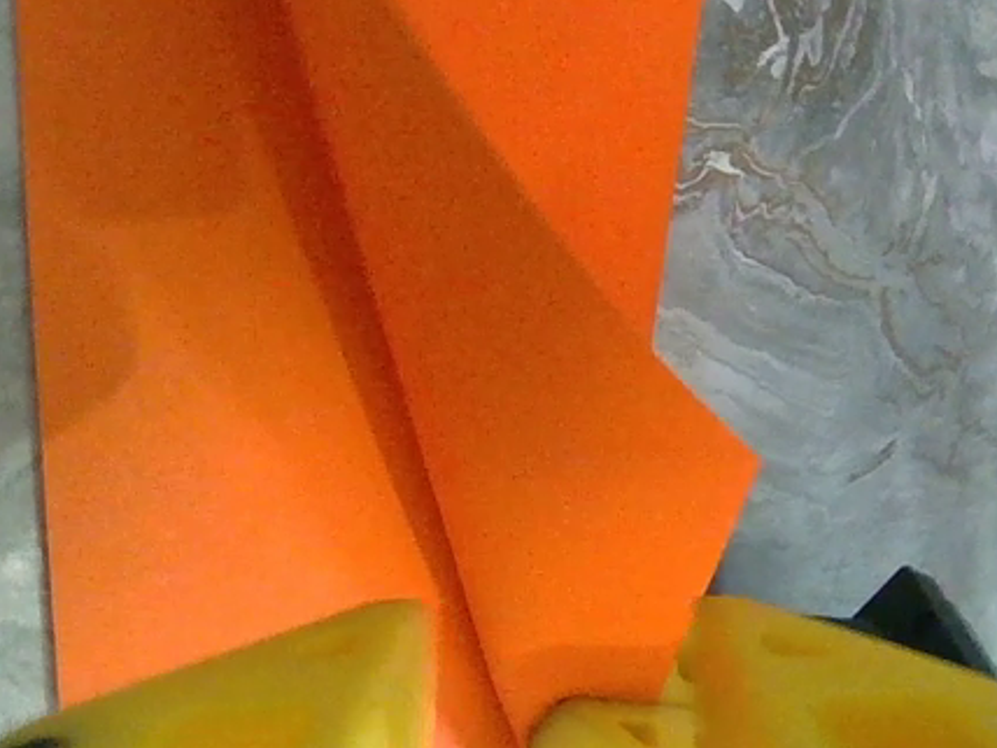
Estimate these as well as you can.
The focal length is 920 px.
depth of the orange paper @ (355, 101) It's roughly 9.9 cm from the lens.
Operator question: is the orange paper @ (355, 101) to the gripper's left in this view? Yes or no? yes
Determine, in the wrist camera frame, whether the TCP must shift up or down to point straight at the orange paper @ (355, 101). In the picture, up.
